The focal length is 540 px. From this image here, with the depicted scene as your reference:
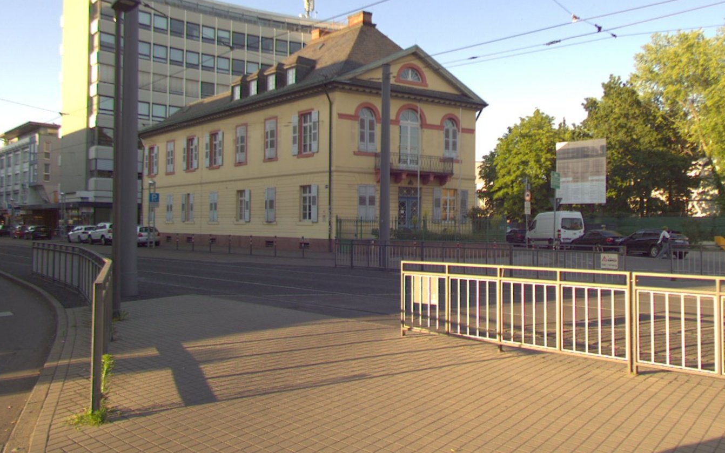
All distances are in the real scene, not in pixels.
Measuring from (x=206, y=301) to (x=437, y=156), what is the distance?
902 inches

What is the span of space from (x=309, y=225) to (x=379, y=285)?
688 inches

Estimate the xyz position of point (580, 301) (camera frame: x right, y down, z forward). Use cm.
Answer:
(420, 141, 1015)

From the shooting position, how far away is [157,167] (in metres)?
45.2

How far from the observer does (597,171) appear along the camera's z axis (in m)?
49.7

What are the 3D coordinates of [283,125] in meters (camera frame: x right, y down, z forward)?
(-4.68, -5.85, 32.31)

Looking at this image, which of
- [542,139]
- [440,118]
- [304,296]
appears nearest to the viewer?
[304,296]

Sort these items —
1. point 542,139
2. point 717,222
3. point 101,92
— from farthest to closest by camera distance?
point 542,139 > point 101,92 > point 717,222

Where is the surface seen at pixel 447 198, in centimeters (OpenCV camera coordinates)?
(515, -164, 3233)

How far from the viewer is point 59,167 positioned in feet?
211

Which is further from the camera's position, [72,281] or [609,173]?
[609,173]

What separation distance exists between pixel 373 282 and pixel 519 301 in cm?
479

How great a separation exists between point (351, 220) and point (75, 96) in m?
45.7

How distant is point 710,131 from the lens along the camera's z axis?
158ft

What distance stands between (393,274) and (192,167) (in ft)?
94.7

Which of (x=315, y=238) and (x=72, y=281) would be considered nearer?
(x=72, y=281)

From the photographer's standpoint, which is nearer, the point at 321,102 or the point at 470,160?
the point at 321,102

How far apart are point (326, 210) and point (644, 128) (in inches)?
1535

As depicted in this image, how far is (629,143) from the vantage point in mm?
54896

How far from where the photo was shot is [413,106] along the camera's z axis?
3100 centimetres

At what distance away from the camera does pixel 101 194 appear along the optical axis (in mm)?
57628

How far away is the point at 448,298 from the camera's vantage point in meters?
10.7

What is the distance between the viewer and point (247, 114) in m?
35.1
